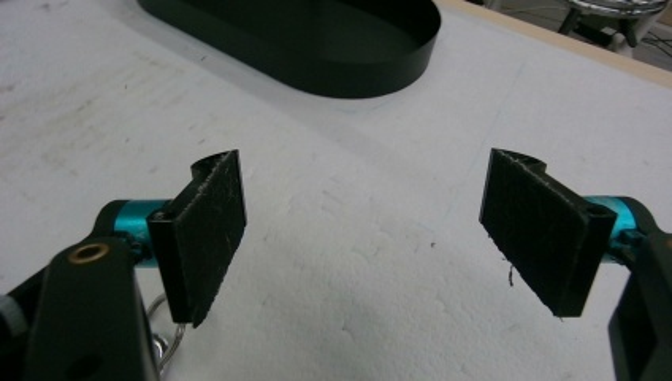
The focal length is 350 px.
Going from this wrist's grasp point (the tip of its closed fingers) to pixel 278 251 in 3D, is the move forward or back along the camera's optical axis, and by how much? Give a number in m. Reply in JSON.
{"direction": "forward", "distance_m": 0.059}

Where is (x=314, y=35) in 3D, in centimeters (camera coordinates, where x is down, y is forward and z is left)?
(-13.2, 29.5, 1.8)

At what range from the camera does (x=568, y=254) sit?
0.078 metres

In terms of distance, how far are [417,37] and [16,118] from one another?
29.6cm

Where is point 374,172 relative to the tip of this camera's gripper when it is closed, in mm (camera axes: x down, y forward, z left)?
(-17, 95, -15)

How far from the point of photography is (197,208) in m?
0.080

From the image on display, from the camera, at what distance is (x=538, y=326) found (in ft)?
0.519

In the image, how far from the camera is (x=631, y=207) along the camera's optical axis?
0.084 meters

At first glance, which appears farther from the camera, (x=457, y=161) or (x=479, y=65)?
(x=479, y=65)

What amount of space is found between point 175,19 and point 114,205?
248mm

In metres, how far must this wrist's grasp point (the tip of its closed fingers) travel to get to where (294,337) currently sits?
0.072

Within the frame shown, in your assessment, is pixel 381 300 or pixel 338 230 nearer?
pixel 381 300

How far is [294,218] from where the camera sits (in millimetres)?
184

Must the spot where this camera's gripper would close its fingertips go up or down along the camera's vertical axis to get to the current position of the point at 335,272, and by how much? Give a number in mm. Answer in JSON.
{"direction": "down", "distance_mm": 33}

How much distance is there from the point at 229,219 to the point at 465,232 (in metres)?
0.134

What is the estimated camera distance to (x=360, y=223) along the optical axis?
0.606ft

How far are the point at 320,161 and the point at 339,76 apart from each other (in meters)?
0.064

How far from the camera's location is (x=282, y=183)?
19.7cm

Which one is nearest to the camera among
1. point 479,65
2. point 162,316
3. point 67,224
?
point 162,316

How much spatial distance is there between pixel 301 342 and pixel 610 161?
231 mm

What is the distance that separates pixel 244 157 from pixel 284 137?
1.14 inches

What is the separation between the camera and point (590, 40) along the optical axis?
1.663 m

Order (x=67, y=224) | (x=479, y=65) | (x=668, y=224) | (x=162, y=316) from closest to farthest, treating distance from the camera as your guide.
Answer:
(x=162, y=316)
(x=67, y=224)
(x=668, y=224)
(x=479, y=65)

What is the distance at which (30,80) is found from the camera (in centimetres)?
23.4

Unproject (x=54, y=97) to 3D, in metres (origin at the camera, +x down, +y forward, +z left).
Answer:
(-0.061, 0.226, 0.186)

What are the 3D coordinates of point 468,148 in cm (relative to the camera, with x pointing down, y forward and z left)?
(-2.7, 22.6, -8.7)

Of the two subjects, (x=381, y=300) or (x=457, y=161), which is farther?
(x=457, y=161)
